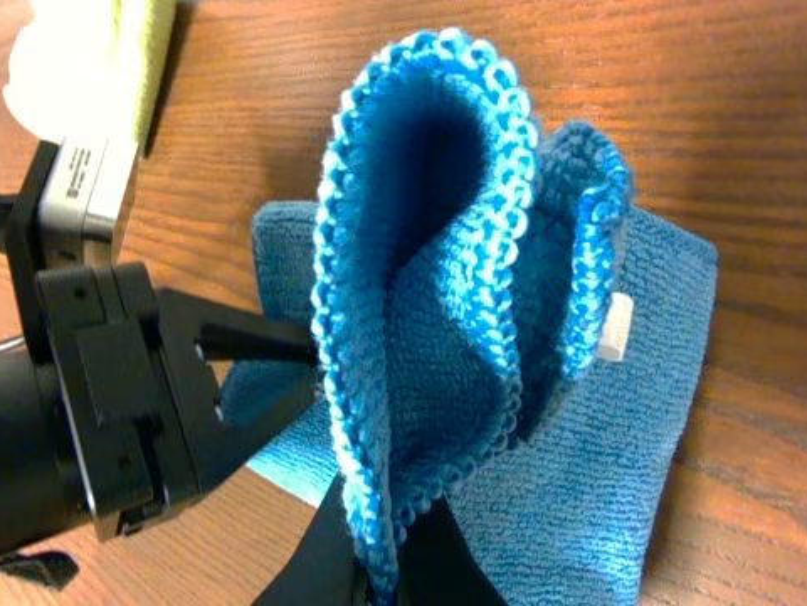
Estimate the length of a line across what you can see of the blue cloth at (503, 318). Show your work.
Physical span ≈ 15.7 cm
Opposite edges: (263, 303), (707, 331)
Apparent span = √((707 − 263)² + (331 − 303)²) = 445 px
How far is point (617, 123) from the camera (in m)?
0.184
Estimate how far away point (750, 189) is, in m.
0.159
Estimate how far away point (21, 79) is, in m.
0.375
